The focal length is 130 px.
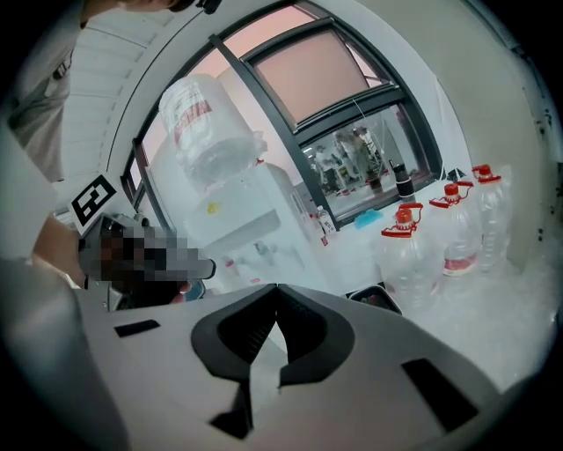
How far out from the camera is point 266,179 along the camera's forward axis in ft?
0.831

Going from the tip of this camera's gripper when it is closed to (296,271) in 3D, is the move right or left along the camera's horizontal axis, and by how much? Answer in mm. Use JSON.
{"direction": "right", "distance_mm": 52}

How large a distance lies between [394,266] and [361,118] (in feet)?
3.077

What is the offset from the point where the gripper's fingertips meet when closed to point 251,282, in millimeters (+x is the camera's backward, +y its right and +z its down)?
(-274, -77, 129)

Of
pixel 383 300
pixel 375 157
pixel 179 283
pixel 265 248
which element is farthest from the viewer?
pixel 375 157

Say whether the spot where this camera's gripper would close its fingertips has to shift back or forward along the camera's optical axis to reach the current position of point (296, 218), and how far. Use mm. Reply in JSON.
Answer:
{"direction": "forward", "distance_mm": 166}

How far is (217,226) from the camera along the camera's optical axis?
30.7 centimetres

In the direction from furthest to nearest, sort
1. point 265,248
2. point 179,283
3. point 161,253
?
point 265,248 → point 179,283 → point 161,253

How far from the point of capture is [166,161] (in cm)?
116.5

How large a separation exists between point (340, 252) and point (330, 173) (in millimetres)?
620

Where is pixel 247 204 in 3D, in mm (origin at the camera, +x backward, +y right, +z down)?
(-274, -66, -37)

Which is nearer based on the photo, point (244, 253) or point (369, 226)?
point (244, 253)

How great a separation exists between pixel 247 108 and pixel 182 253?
1111 mm

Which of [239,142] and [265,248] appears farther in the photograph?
[239,142]

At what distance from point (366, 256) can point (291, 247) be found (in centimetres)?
51.0

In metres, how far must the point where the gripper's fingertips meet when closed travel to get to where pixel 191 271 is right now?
0.077

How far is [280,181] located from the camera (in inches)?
11.43

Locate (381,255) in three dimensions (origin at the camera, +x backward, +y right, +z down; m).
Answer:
(-0.448, 0.411, 0.134)

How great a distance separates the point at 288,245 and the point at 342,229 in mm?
646

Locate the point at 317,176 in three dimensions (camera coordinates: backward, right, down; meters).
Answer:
(-0.954, 0.289, -0.347)

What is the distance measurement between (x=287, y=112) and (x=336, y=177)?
1.980 feet

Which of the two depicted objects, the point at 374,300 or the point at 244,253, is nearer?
the point at 244,253

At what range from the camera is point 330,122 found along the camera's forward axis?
2.244 feet

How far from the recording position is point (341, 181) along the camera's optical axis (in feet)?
3.205

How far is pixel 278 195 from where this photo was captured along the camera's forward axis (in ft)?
0.842

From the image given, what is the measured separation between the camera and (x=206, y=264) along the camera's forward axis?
12.3 cm

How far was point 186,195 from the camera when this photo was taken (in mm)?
1213
